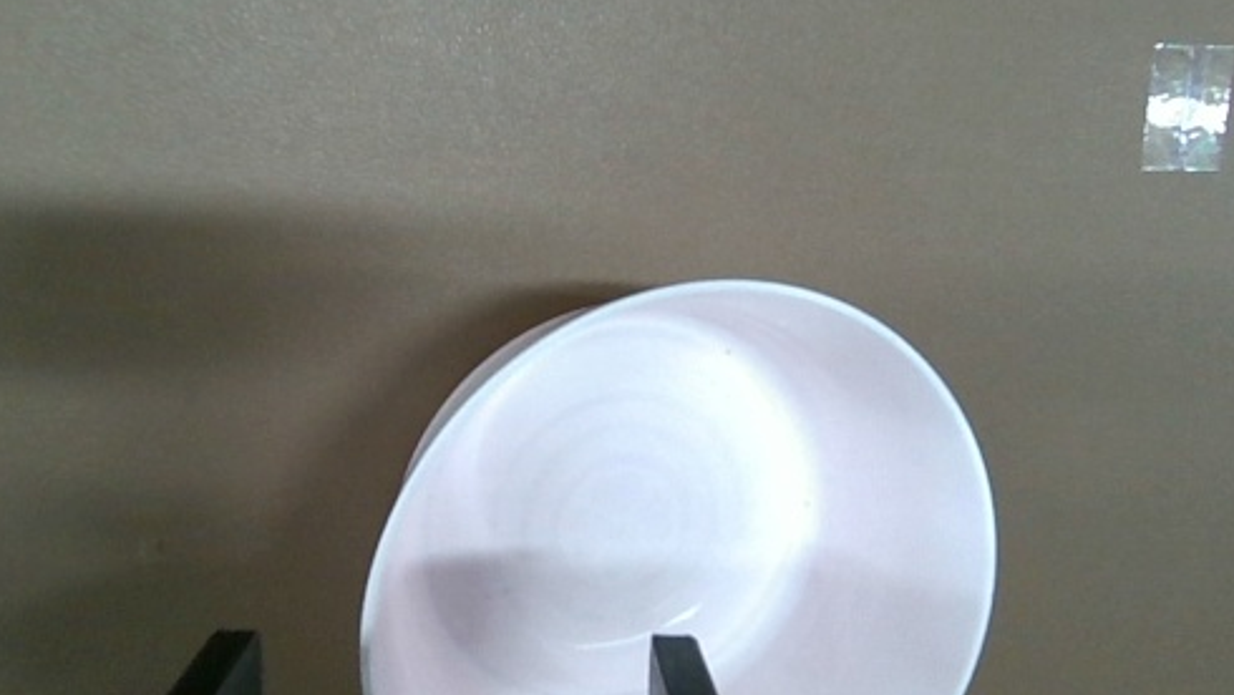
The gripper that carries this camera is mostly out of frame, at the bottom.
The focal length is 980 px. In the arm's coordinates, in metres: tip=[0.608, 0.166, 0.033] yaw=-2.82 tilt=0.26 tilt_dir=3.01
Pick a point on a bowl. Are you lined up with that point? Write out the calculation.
Bowl: at (683, 472)
Where the gripper would land: (423, 576)
Error right in the picture: about 0.059 m
Error up in the picture: about 0.014 m
Picture right, in the arm's axes = (cos(yaw), sin(yaw)) = (cos(-2.82), sin(-2.82)) = (-0.949, -0.316)
Picture up, in the arm's axes = (-sin(yaw), cos(yaw)) = (0.316, -0.949)
Move = error right * picture right + error up * picture up = 0.059 * (-0.949, -0.316) + 0.014 * (0.316, -0.949) = (-0.052, -0.032) m
New position = tip + move = (0.608, 0.166) + (-0.052, -0.032) = (0.556, 0.134) m
Distance to move = sqrt((-0.052)^2 + (-0.032)^2) = 0.061 m
Lined up (within 0.02 m)? 0.061 >= 0.02, so no
